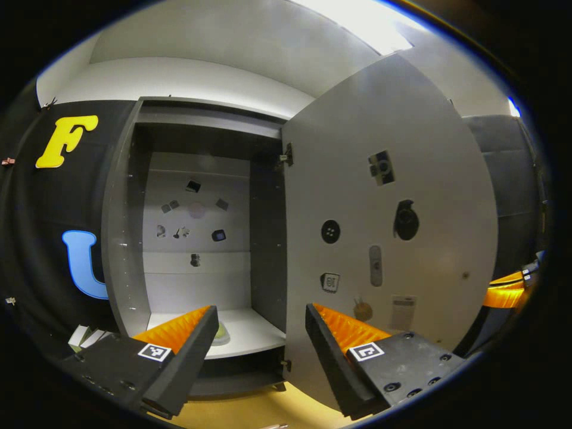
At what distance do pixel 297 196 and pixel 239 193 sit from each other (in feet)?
1.090

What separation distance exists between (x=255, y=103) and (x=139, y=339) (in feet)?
4.275

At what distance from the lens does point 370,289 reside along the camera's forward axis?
22.0 centimetres

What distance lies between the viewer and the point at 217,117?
38.3cm

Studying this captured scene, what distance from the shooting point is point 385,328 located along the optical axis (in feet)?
0.596

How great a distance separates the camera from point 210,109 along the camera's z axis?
373 mm

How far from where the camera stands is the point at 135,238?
0.376 meters

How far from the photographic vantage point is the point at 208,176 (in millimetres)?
603

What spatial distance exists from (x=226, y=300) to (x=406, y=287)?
1.824 ft

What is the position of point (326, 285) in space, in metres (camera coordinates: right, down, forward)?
(0.070, 0.132, 0.289)

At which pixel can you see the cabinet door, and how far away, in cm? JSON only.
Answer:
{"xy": [387, 238], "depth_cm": 21.2}

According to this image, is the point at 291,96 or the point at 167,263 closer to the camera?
the point at 167,263

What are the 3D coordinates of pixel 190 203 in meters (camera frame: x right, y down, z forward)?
(-0.309, -0.042, 0.563)

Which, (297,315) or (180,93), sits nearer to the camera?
(297,315)

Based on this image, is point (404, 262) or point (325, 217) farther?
point (325, 217)

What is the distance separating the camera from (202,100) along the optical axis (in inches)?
13.81

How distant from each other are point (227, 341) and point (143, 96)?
67.6cm

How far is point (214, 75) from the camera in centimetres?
86.1
